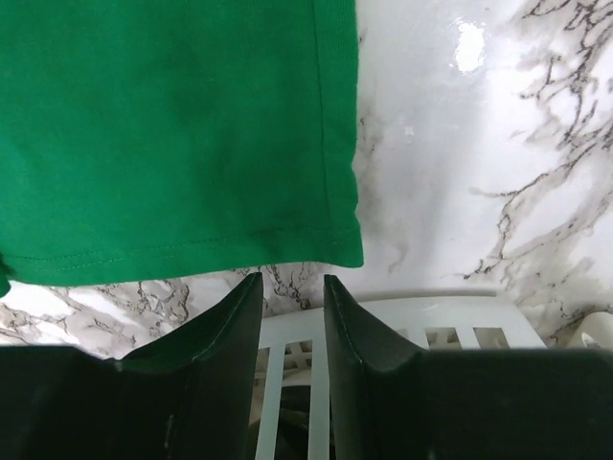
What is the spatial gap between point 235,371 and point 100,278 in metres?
0.119

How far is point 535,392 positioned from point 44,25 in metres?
0.136

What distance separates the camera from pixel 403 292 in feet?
0.638

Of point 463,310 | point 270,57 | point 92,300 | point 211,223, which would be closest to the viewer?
point 270,57

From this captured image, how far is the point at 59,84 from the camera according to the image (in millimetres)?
114

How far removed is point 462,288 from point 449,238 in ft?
0.133

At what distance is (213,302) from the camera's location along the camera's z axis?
0.202 m

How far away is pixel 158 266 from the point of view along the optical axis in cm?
17.4

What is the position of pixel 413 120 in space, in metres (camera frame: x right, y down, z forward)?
(0.035, -0.038, 0.125)

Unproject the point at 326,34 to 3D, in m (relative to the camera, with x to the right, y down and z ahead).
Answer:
(0.005, -0.055, 0.102)

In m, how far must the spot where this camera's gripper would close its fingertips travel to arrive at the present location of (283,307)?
0.060

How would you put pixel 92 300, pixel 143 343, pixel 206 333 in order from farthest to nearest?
pixel 143 343 → pixel 92 300 → pixel 206 333

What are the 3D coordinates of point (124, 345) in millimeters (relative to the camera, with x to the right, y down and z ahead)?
(-119, 71, 239)

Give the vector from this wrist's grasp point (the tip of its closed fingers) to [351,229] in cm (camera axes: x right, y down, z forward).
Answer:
(2.4, -2.1, 0.3)

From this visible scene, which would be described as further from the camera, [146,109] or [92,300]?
[92,300]

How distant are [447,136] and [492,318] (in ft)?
0.299

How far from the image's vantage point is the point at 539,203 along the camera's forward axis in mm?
150

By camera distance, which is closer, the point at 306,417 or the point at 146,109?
the point at 146,109

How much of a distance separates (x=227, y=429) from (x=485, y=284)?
0.151 meters

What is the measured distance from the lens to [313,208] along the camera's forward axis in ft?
0.483

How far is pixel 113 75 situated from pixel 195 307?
12.9 cm

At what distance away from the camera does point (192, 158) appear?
133 millimetres

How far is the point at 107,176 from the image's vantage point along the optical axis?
0.454ft

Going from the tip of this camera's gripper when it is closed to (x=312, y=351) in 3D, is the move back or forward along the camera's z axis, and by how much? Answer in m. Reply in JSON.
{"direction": "forward", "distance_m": 0.021}

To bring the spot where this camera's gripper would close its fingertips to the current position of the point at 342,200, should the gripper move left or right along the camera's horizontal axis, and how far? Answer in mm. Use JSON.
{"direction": "right", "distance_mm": 19}

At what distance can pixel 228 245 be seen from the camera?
0.165 m

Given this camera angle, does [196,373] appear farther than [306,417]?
No
